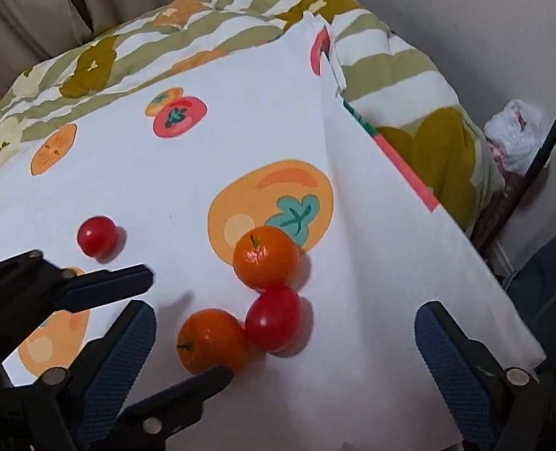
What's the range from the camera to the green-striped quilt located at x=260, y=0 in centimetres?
82.7cm
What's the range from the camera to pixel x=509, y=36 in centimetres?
47.2cm
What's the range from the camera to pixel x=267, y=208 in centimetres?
22.8cm
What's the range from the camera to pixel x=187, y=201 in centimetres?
24.9cm
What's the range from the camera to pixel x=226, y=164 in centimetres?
26.0cm
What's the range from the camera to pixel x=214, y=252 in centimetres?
21.9cm
